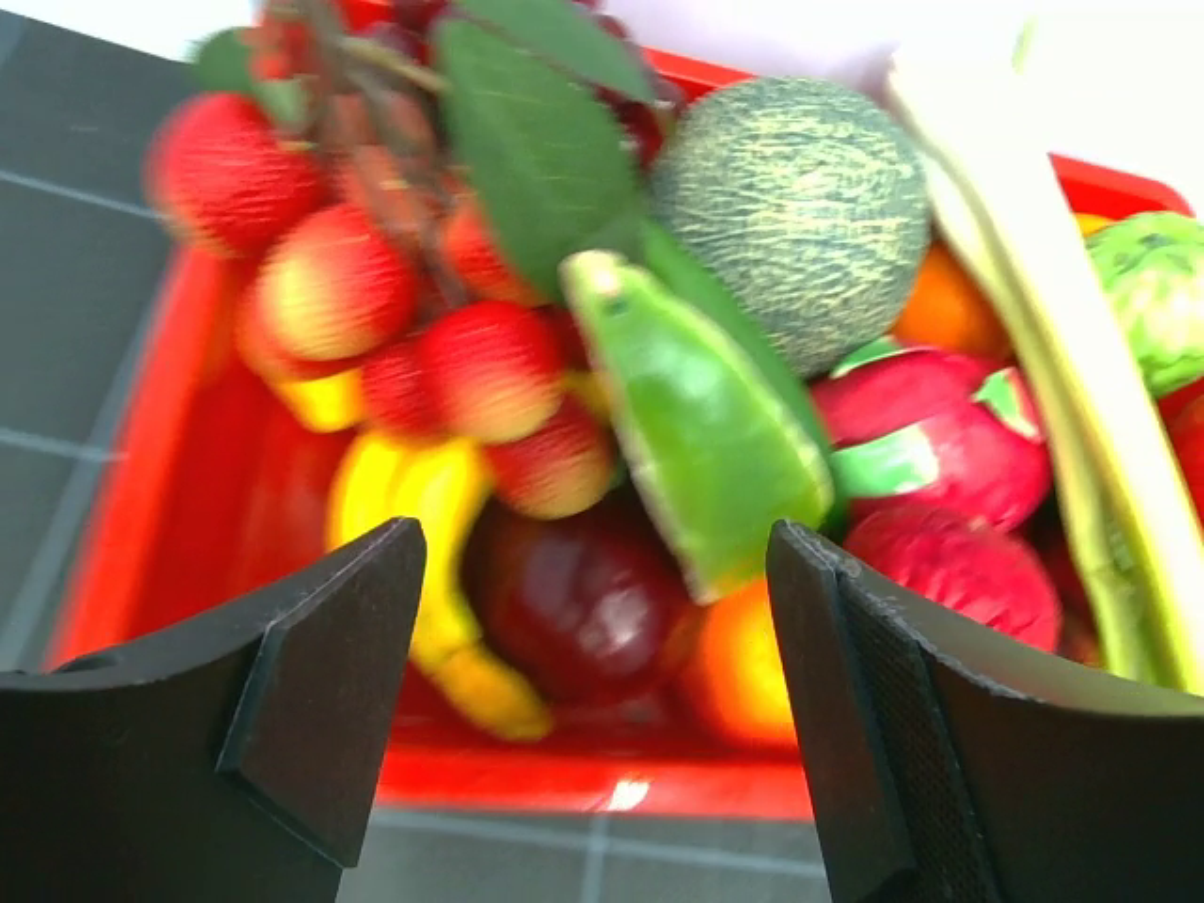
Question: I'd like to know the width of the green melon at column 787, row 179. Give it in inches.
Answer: approx. 4.2 in

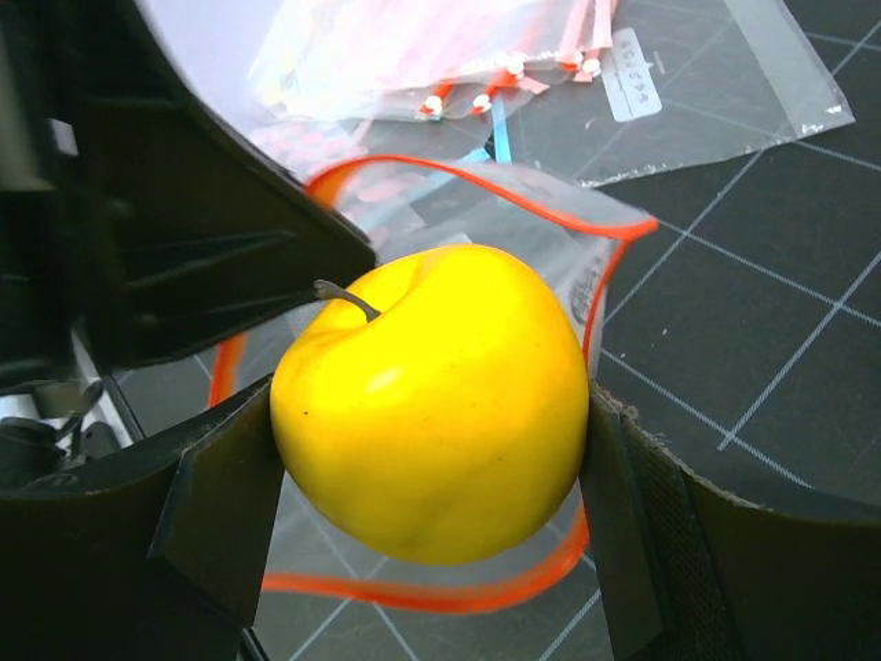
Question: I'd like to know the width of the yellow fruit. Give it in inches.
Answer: approx. 2.7 in

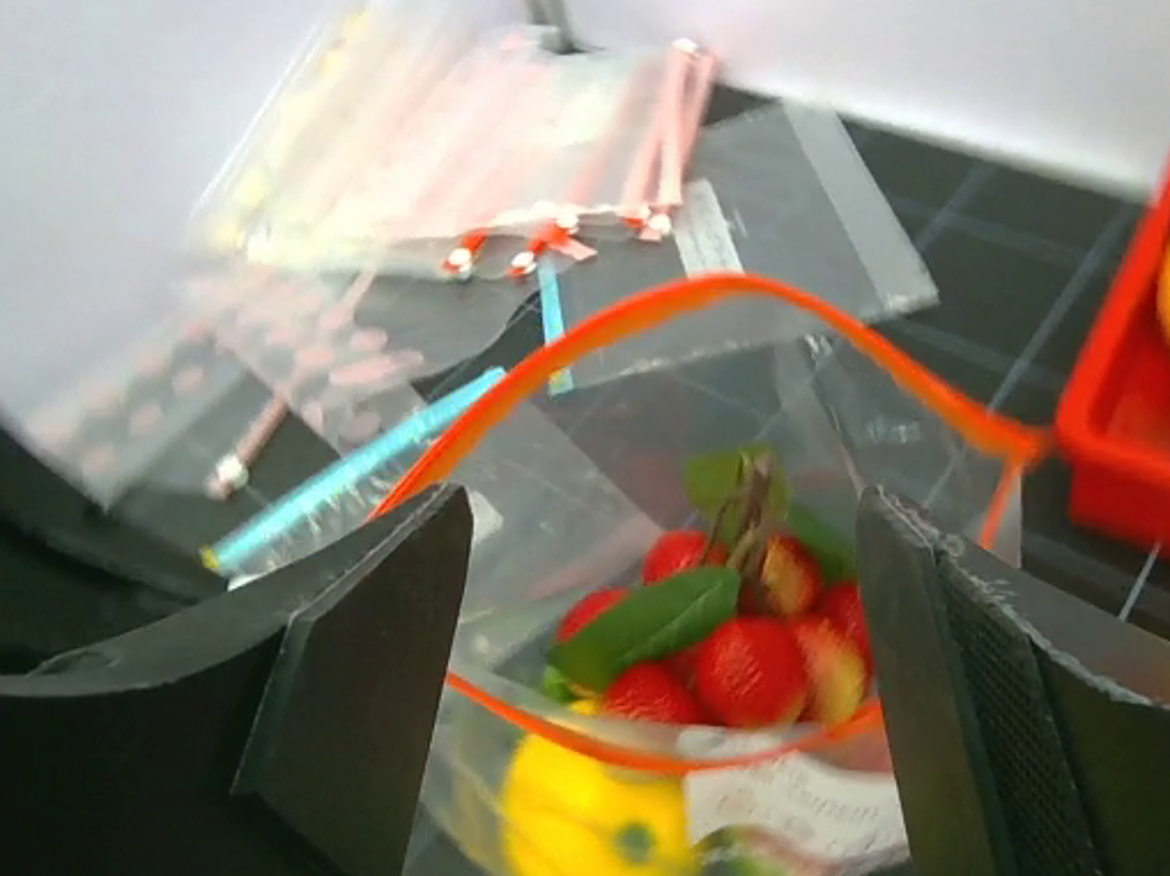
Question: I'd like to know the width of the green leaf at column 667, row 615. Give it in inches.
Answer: approx. 0.9 in

